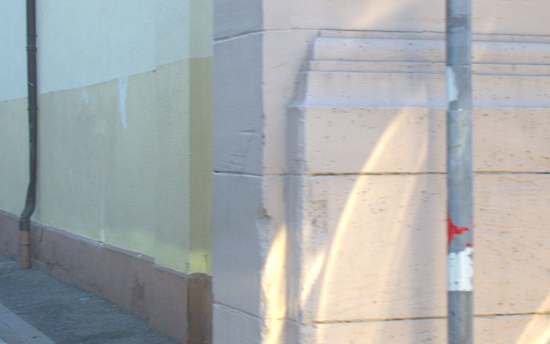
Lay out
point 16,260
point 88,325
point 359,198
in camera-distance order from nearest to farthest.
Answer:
point 359,198, point 88,325, point 16,260

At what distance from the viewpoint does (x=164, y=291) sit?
8.96 metres

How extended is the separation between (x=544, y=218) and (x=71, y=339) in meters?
6.04

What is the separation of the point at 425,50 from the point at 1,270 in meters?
10.9

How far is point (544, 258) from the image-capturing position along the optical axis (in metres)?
3.42

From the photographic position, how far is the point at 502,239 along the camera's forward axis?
335 cm

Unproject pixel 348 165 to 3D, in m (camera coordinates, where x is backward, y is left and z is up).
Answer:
(-3.25, -0.18, 0.02)

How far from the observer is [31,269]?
44.6 feet

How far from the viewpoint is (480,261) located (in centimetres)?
332

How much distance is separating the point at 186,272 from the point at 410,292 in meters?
5.22

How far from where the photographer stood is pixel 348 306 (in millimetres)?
3216

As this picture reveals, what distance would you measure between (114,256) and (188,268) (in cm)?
249

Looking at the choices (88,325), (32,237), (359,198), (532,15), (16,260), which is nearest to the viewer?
(359,198)

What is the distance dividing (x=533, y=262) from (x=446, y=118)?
43cm

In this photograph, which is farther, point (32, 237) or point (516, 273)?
point (32, 237)

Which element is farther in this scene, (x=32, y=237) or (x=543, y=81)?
(x=32, y=237)

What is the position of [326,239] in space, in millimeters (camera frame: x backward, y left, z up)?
(-3239, -122, -158)

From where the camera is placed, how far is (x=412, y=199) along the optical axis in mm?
3301

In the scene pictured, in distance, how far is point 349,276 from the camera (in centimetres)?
325

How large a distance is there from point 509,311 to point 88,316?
22.4ft

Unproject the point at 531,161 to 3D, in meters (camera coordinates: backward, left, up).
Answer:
(-3.36, -0.63, 0.03)

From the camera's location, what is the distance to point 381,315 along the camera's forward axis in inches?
129
